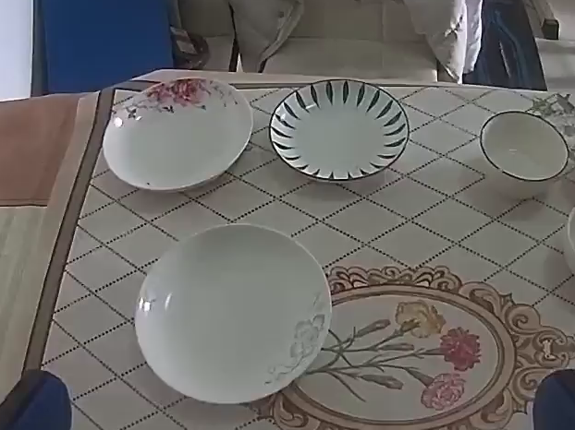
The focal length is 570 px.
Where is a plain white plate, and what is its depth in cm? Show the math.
Location: (236, 307)
Opposite edges: (135, 313), (331, 313)
Span in pixels = 331 − 135 = 196 px
True span ≈ 21.0 cm
Depth = focal length × true span ÷ span in pixels = 570 × 21.0 ÷ 196 = 61.1 cm
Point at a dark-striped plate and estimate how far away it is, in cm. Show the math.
Location: (333, 128)
Opposite edges: (270, 130), (408, 130)
Span in pixels = 408 − 270 = 138 px
True span ≈ 18.3 cm
Depth = focal length × true span ÷ span in pixels = 570 × 18.3 ÷ 138 = 75.6 cm
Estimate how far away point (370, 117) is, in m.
0.759
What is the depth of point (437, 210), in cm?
66.5
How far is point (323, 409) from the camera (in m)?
0.537
